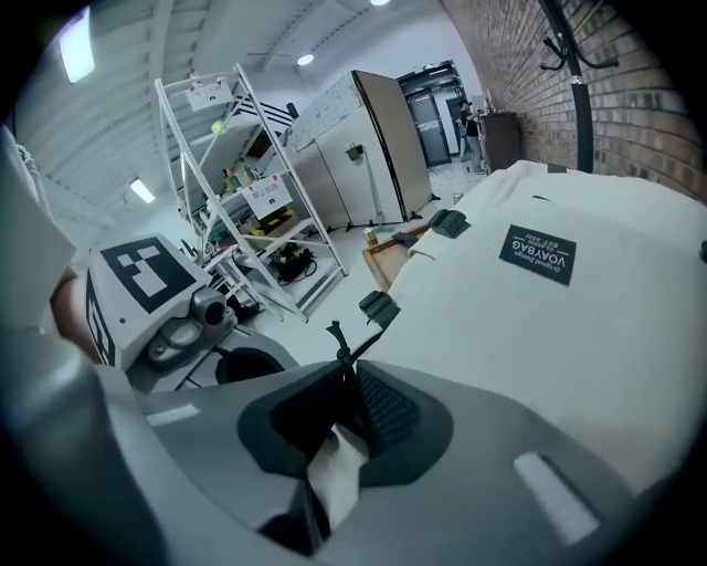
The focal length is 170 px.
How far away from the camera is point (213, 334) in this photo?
0.10m

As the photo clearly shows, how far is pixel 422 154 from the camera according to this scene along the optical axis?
6.364 ft

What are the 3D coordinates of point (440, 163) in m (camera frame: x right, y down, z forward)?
(2.421, -3.306, 3.719)

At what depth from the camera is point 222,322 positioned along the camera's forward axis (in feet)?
0.35

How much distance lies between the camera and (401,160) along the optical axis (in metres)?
1.68

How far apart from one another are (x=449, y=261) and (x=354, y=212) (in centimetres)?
244.7

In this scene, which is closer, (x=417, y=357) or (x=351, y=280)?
(x=417, y=357)

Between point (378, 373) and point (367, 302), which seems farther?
point (367, 302)

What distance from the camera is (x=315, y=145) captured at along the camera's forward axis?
6.058ft

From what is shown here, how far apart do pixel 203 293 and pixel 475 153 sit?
4.19 metres

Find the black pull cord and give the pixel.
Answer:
[341,350]

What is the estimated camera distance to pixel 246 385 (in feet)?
0.20

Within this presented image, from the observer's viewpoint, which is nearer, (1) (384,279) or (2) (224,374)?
(2) (224,374)

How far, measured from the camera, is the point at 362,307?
0.584 feet

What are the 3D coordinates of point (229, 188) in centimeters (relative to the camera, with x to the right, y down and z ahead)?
(-82.1, -62.3, 86.9)

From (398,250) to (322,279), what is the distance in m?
1.21

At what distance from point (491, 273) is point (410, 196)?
223.7 centimetres

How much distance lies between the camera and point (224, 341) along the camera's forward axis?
107 mm
